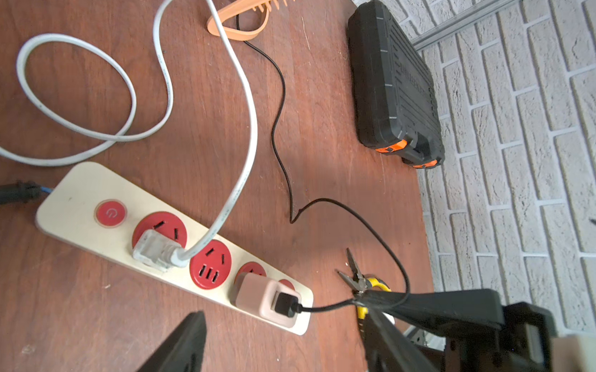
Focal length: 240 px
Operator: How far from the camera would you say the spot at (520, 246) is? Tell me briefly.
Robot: The spot at (520, 246) has a depth from the camera of 0.617 meters.
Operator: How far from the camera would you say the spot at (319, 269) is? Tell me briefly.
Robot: The spot at (319, 269) has a depth from the camera of 0.335 meters.
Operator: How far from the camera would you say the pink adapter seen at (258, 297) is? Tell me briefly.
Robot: The pink adapter seen at (258, 297) has a depth from the camera of 0.179 meters.
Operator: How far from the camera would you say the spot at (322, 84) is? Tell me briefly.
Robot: The spot at (322, 84) has a depth from the camera of 0.404 meters.
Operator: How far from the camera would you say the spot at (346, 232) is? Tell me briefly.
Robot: The spot at (346, 232) has a depth from the camera of 0.397 meters.
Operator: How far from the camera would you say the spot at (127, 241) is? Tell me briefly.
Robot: The spot at (127, 241) has a depth from the camera of 0.154 meters.
